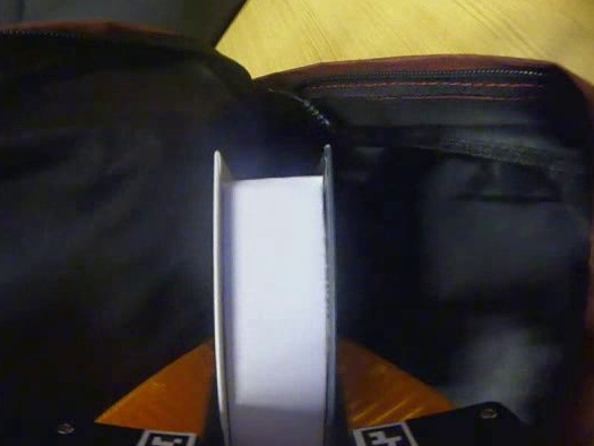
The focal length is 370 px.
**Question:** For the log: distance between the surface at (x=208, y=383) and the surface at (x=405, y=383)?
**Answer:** 62 mm

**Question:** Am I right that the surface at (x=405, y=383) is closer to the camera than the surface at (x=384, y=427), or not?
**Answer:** no

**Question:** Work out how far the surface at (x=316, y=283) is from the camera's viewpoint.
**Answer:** 111 mm

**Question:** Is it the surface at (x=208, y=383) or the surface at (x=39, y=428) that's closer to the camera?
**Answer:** the surface at (x=39, y=428)

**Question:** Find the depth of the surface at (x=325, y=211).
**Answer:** 114 mm

